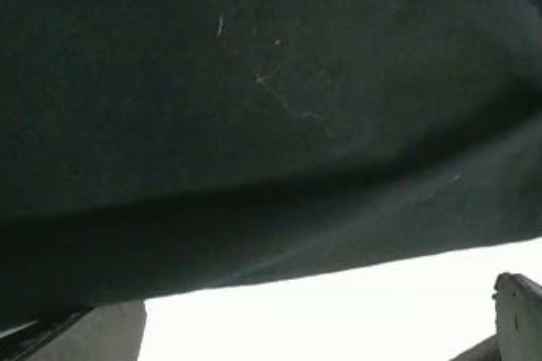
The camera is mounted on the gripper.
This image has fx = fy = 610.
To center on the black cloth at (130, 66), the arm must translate left.
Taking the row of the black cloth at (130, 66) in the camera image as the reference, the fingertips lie below it.
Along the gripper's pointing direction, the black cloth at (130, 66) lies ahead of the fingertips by 0.013 m.
